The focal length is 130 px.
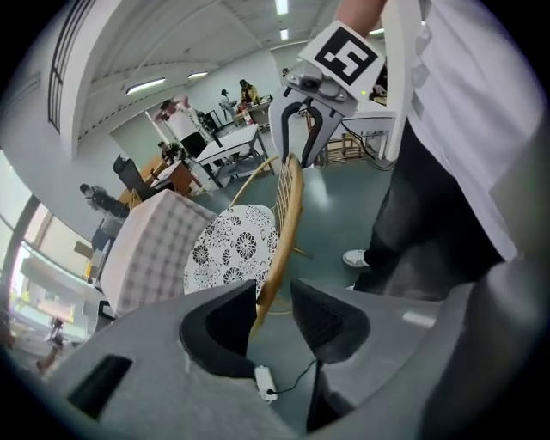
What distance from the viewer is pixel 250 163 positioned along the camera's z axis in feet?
4.892

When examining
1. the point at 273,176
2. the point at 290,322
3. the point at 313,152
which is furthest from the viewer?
the point at 273,176

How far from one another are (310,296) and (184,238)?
76.3 cm

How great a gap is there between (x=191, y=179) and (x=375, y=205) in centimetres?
252.0

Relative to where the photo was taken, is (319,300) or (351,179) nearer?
(319,300)

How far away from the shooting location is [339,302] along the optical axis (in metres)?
0.058

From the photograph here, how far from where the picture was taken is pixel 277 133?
0.568ft

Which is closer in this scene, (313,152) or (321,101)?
(321,101)

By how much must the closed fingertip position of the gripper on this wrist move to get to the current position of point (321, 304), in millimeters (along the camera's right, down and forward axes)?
(19, -3, -46)

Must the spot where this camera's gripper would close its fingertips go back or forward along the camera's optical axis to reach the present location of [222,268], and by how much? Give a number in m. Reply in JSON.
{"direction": "forward", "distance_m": 0.329}

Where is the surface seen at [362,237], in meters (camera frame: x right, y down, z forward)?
(0.600, 0.139, 0.795)

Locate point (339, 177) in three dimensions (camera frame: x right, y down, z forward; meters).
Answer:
(0.607, -0.384, 1.139)

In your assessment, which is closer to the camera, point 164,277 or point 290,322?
point 164,277

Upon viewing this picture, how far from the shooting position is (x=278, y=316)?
67.7cm

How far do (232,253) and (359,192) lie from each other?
1081 mm

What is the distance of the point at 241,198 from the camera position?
1.423 metres

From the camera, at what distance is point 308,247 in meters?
0.878

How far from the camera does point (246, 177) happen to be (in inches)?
65.04

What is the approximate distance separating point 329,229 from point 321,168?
720 millimetres

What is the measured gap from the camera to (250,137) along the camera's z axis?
1.128 m

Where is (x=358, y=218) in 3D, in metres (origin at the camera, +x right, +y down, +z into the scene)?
(0.623, 0.009, 0.874)

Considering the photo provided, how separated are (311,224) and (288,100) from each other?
0.889 metres

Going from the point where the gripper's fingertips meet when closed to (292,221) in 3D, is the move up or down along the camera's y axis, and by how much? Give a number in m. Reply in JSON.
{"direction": "up", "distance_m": 0.050}

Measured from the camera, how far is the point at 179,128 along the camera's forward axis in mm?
1680

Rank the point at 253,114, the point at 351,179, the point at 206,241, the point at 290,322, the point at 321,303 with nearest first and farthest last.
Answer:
the point at 321,303
the point at 206,241
the point at 290,322
the point at 351,179
the point at 253,114

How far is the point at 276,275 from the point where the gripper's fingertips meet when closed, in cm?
0.8

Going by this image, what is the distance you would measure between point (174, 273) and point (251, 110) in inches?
144.94
